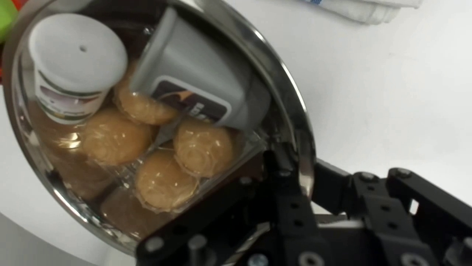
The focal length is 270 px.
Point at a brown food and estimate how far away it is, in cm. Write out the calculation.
Location: (117, 139)
Edges: (104, 163), (126, 118)
Size in the image = sqrt((126 - 104)^2 + (163 - 118)^2) = 50 px
True size: about 3.6 cm
Depth = focal length * true size / size in the image = 270 * 3.6 / 50 = 19.4 cm
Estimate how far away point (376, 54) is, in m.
0.298
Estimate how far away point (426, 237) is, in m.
0.102
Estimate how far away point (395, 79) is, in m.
0.312
